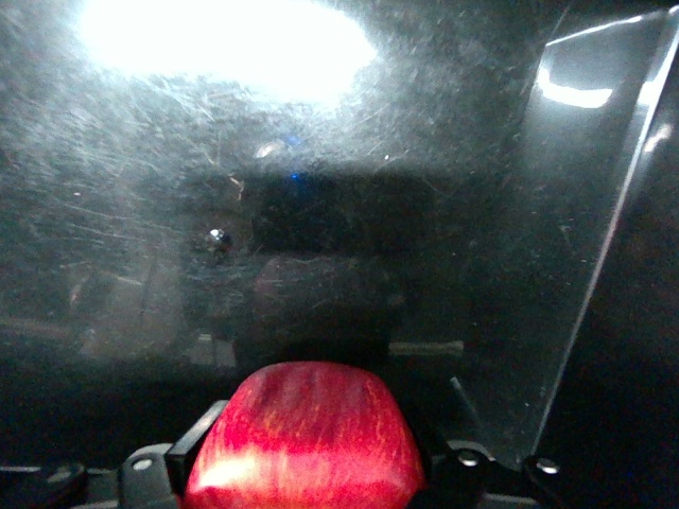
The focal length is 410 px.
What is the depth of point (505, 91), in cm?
14.1
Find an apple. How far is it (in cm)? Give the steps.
Location: (310, 435)
Opposite edges: (208, 435), (411, 435)
Apparent span = 411 - 208 = 203 px
True span ≈ 5.7 cm
Distance from the camera = focal length · true span / apparent span = 410 · 5.7 / 203 = 11.5 cm
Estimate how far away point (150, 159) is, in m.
0.138
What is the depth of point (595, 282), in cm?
16.7
